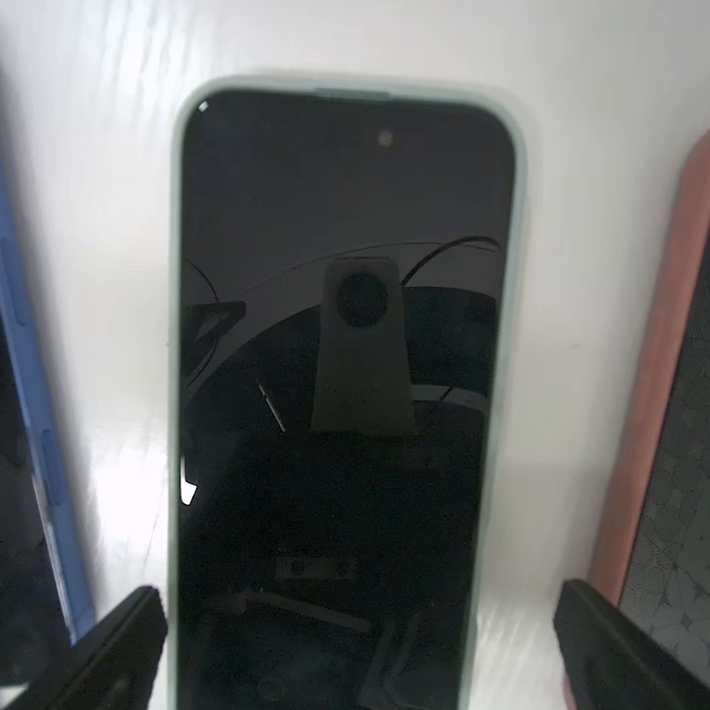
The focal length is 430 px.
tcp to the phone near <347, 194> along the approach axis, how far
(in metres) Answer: approximately 0.037 metres
